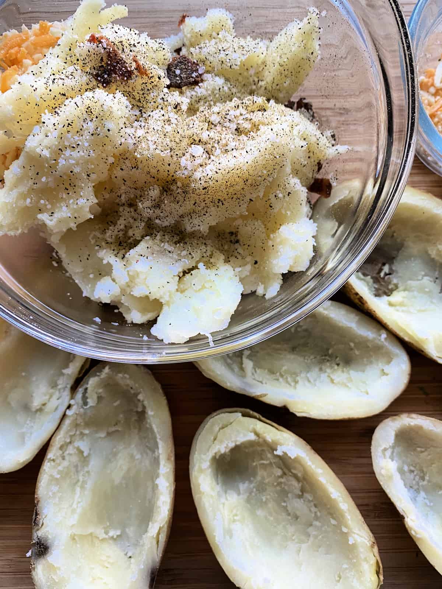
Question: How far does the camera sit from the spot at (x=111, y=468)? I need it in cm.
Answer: The camera is 38 centimetres from the spot at (x=111, y=468).

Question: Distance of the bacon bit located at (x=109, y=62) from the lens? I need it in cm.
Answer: Roughly 30 centimetres from the viewpoint.

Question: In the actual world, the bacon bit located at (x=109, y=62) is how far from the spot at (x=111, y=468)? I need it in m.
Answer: roughly 0.21 metres

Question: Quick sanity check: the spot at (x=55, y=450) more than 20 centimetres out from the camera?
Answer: Yes

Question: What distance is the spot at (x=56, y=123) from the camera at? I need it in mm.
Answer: The depth is 285 millimetres.

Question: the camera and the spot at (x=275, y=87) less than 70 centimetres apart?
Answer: Yes

